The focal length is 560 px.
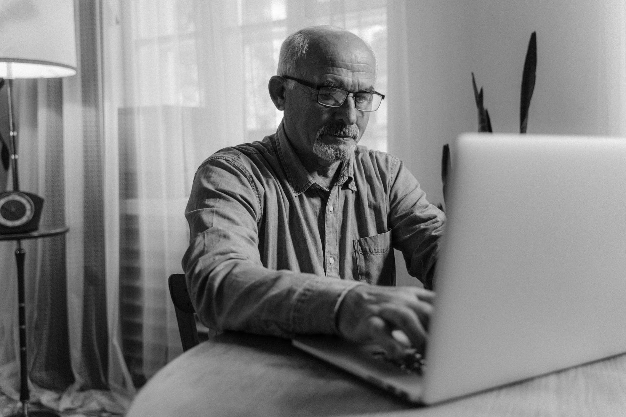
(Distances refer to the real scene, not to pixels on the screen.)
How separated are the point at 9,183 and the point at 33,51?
39.3 inches

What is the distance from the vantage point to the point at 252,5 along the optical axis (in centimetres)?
227

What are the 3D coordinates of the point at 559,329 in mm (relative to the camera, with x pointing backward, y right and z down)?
(-617, 274, 135)

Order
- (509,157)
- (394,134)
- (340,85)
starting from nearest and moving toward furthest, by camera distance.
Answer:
(509,157) < (340,85) < (394,134)

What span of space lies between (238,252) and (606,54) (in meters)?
1.54

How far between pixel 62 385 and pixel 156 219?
91cm

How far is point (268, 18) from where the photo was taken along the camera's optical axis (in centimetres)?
224

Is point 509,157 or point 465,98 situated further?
point 465,98

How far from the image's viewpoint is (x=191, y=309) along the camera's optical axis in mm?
1253

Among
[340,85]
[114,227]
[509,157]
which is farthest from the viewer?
[114,227]

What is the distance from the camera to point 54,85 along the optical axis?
8.39 feet

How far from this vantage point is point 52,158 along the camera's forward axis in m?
2.59

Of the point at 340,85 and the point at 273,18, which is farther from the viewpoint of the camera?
the point at 273,18

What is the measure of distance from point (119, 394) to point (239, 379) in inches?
82.1

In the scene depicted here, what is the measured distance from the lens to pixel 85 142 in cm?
254

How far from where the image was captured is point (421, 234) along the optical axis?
143cm

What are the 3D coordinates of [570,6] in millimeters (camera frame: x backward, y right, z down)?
(-1923, 890, -699)

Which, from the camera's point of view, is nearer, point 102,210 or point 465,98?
point 465,98

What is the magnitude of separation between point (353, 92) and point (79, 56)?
5.35 feet

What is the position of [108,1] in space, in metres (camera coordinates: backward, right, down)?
(-2.44, -0.90, -0.91)

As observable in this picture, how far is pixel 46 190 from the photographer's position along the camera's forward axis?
2.60m

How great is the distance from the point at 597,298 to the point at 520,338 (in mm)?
128

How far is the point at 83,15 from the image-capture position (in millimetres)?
2465
